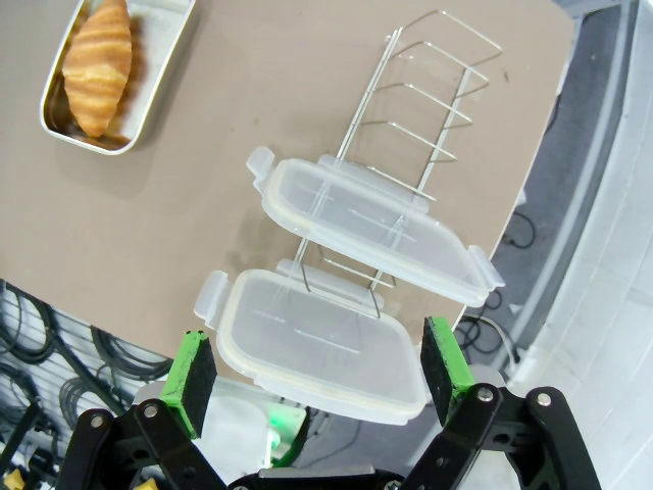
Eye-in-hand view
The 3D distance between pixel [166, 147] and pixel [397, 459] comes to 184.1 centimetres.
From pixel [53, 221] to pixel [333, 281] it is 34.2 centimetres.
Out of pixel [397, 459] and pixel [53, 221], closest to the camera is pixel [53, 221].
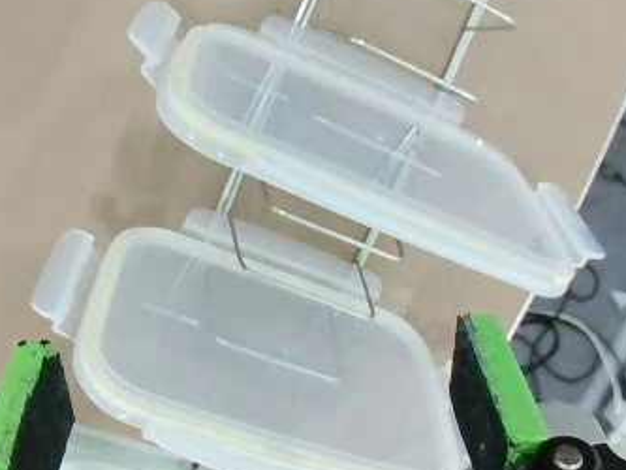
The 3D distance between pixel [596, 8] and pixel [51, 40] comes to 33.0 centimetres.
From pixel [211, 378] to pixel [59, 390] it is 18.5 centimetres.
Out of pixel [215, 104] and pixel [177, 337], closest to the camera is pixel [215, 104].
